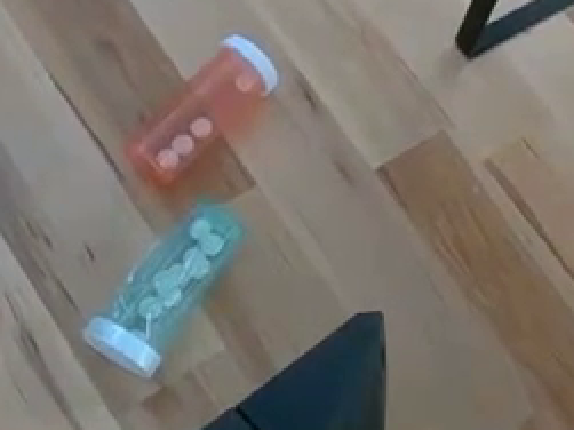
In this picture, how far from the camera is the green bottle at (163,287)? Give it in meters. Round it.

The camera is 0.27 m from the green bottle at (163,287).

Depth to the red bottle at (195,115), please. Give it in meters. Round it.

Maybe 0.31 m.

the depth at pixel (211,371)? Give it in meters. Round it.

About 0.28 m.

Depth to pixel (268,195), please. Give it in meters. Round it.

It's 0.30 m away.

Compared with pixel (501,309), is pixel (174,12) closer to the camera? Return a boolean.

False

Camera-to-pixel (435,234) range? Give it in meters. Round it.

It's roughly 0.30 m from the lens.

Estimate the distance between the camera and pixel (376,252). Give it in meters. Round it.

It's roughly 0.30 m from the lens.

Range to pixel (46,154)? Give it in meters. Round it.

The camera is 0.31 m from pixel (46,154).

